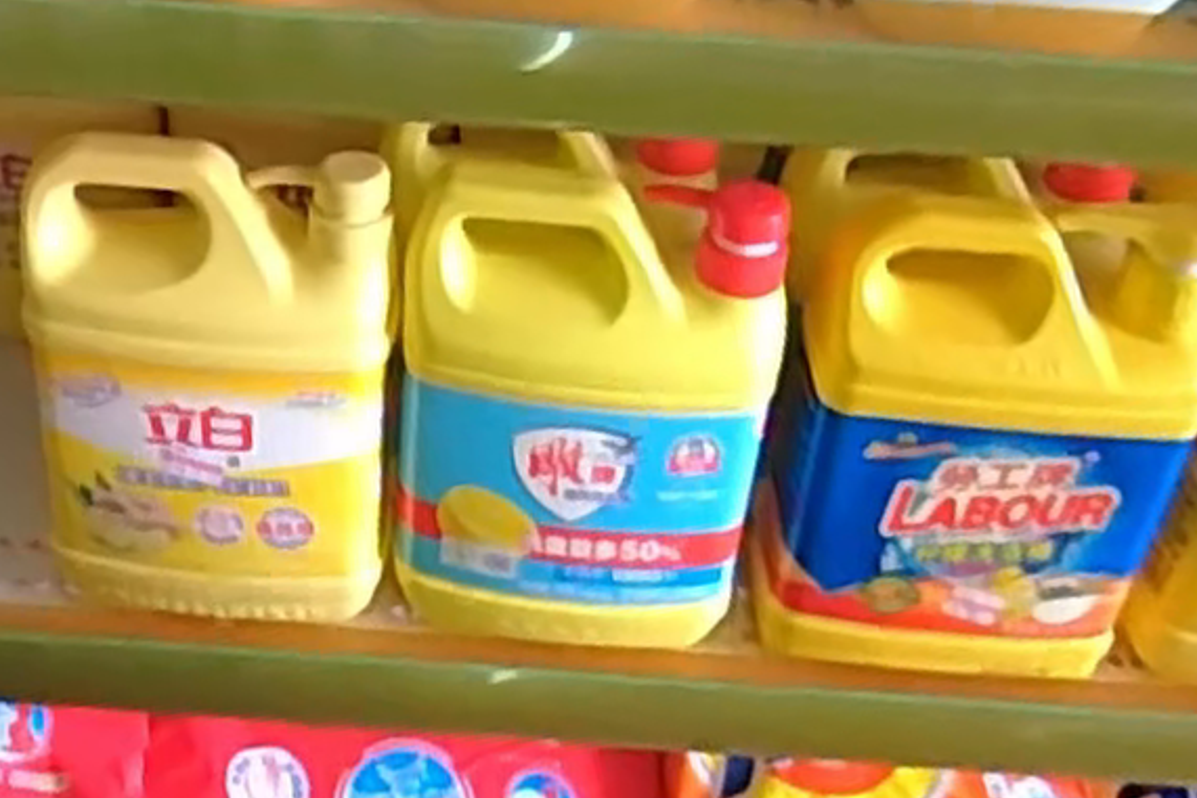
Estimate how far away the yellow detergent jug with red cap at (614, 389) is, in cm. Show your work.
Endpoints: (584, 134), (584, 645)
Actual span ≈ 20.9 cm
Span in pixels = 645 - 134 = 511 px
Focal length ≈ 1490 px
Distance = focal length · actual span / span in pixels = 1490 · 20.9 / 511 = 60.9 cm
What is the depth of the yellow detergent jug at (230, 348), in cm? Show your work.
Endpoints: (206, 139), (206, 617)
Actual span ≈ 19.5 cm
Span in pixels = 617 - 139 = 478 px
Distance = focal length · actual span / span in pixels = 1490 · 19.5 / 478 = 60.8 cm
